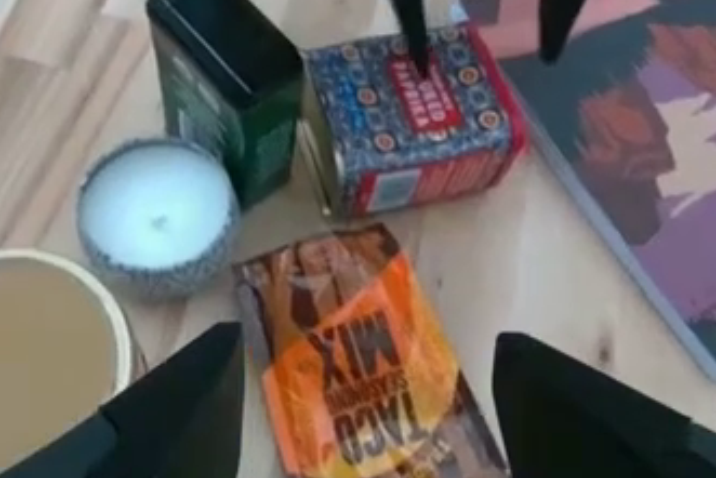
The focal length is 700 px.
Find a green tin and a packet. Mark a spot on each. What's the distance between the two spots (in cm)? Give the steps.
Green tin: pixel (226, 52), depth ≈ 23.7 cm
Packet: pixel (394, 463), depth ≈ 26.1 cm
Offset across the image ≈ 15.9 cm
Depth offset = 26.1 - 23.7 = 2.4 cm
Total distance = sqrt(offset across the image^2 + depth offset^2) = sqrt(15.9^2 + 2.4^2) = 16.1 cm
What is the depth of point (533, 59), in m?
0.34
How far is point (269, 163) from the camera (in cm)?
27.8
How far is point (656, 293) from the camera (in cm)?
29.5
